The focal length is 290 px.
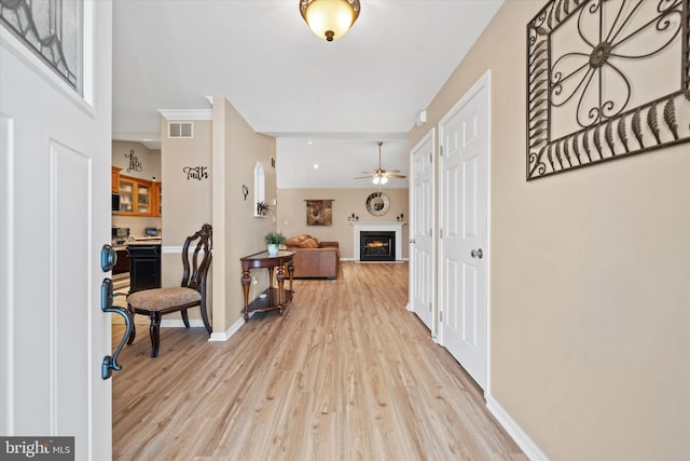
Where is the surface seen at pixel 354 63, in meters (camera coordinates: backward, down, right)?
(-2.24, -1.31, 0.07)

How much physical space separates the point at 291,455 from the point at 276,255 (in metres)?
2.43

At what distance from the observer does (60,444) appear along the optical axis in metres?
0.64

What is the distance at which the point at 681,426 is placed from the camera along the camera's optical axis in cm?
82

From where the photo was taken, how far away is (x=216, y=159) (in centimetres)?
287

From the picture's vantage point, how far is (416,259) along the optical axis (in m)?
3.53

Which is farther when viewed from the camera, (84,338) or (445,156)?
(445,156)

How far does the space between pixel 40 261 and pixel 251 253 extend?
10.5 ft

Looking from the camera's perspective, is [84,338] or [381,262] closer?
[84,338]

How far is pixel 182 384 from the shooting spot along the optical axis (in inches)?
80.7

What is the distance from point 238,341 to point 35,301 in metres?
2.47

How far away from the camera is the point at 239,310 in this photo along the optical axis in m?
3.28

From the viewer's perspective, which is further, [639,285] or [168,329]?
[168,329]

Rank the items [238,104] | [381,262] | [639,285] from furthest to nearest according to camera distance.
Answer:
[381,262], [238,104], [639,285]

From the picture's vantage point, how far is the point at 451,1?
164 centimetres

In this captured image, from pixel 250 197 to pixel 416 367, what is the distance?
274 centimetres

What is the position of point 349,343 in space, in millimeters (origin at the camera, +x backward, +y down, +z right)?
(-2719, 1077, 46)

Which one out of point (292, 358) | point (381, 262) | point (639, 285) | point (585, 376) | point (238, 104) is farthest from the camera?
point (381, 262)

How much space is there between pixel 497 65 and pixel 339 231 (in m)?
7.73

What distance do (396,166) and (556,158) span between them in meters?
6.77

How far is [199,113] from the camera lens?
125 inches

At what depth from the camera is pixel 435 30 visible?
1882 mm

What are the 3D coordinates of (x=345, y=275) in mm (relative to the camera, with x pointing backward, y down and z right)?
(-6559, 1039, 12)
